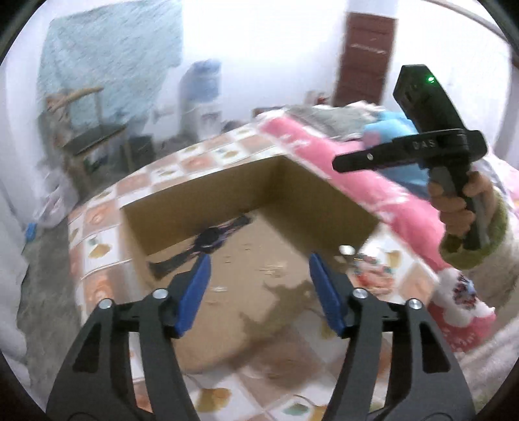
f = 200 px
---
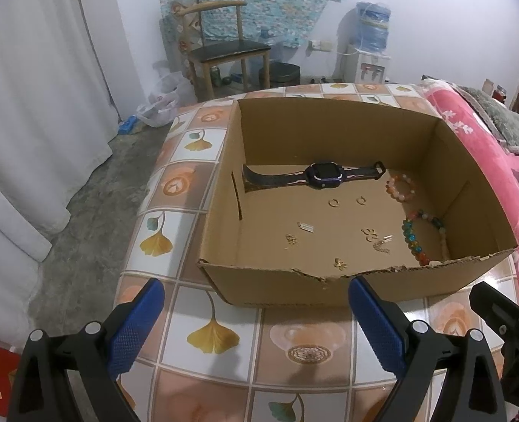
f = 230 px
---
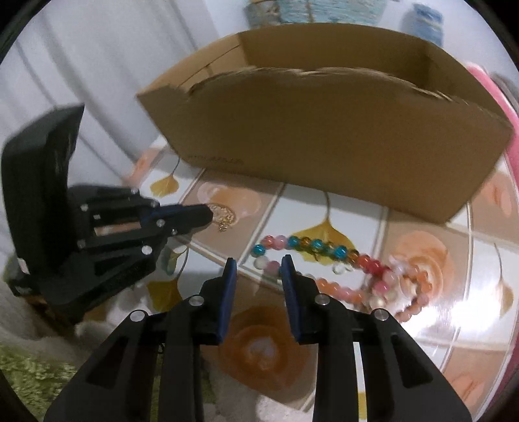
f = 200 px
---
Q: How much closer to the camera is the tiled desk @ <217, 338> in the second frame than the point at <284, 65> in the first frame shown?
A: 1678 mm
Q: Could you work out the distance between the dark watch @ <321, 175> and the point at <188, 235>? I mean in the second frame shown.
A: Approx. 192 mm
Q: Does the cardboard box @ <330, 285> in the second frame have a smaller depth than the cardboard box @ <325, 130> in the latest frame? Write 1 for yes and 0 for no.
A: 0
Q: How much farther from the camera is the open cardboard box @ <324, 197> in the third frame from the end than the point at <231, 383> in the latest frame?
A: 215 mm
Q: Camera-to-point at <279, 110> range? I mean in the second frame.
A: Approx. 274 mm
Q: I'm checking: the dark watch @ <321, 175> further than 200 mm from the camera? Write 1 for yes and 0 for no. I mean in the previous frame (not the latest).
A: 1
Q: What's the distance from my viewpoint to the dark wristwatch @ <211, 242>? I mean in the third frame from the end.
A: Approx. 315 mm
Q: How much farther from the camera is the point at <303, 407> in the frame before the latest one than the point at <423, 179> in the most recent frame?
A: 58 mm
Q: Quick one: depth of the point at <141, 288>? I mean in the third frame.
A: Approx. 167 mm
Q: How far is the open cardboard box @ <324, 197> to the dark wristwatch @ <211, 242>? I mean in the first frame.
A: Approx. 201 mm
